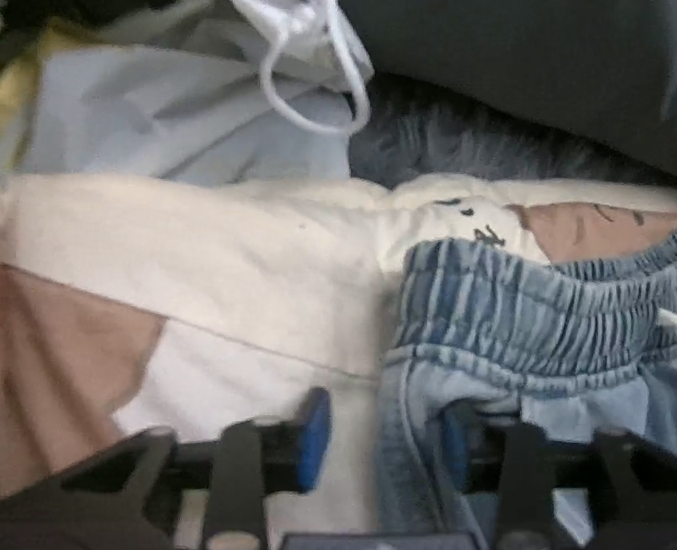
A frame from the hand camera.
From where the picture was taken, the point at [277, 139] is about 20.7 centimeters away.
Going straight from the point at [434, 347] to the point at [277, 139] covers 11.4 centimeters.
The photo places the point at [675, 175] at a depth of 28.1 centimeters.
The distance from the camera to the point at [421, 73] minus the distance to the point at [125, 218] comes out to 7.9 centimeters.
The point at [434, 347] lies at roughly 14.5 centimeters from the camera.
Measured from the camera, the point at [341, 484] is 14.4 centimeters away.
